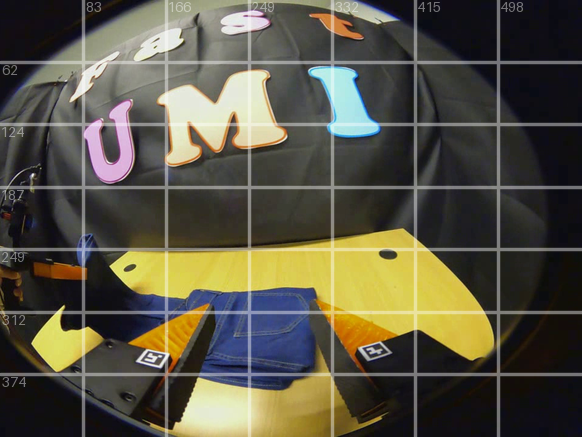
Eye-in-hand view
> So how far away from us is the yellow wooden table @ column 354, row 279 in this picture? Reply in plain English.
About 432 millimetres.
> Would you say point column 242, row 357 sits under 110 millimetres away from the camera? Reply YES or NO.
NO.
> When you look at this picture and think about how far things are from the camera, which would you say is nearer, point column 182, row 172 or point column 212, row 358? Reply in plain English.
I'd say point column 212, row 358.
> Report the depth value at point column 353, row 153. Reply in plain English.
Depth: 523 millimetres.
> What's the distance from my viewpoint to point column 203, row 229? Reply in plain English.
Looks like 596 millimetres.
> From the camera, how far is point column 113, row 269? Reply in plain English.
Close to 502 millimetres.
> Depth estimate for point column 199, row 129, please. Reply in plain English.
Its depth is about 465 millimetres.
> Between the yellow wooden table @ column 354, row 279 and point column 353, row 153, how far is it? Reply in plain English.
Approximately 388 millimetres.
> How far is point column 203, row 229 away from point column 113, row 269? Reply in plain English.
Somewhere around 460 millimetres.
